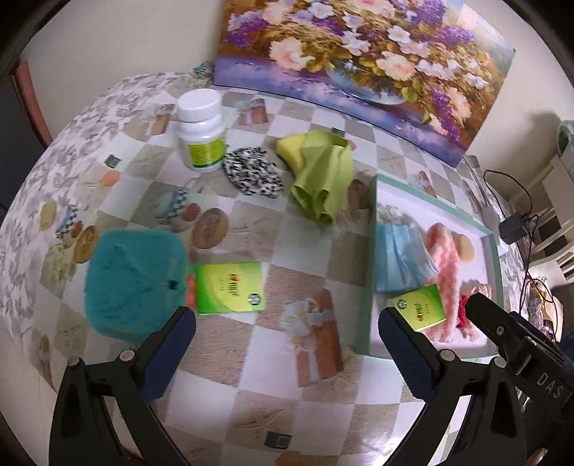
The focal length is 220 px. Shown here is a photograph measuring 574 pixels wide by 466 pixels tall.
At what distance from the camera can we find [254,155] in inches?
9.89

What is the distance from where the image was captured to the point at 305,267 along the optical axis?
0.237m

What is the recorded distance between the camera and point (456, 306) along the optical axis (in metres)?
0.200

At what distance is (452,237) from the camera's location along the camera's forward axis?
0.958 feet

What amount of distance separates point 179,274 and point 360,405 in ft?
0.723

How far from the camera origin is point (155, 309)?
11.7cm

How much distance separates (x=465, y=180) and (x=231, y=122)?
1.742 feet

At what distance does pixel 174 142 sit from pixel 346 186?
0.865 ft

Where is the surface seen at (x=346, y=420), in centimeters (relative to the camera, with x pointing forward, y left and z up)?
(17.2, -6.4, -18.4)

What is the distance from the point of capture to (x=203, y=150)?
22.6 centimetres

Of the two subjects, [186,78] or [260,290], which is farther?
[186,78]

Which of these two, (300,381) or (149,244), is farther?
(300,381)

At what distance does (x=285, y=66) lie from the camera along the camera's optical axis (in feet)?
1.062

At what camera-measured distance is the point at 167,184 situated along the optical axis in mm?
252

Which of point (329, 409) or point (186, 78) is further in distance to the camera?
point (186, 78)

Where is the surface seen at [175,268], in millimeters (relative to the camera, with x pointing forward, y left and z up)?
(132, 73, -15)

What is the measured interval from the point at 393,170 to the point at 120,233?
15.00 inches
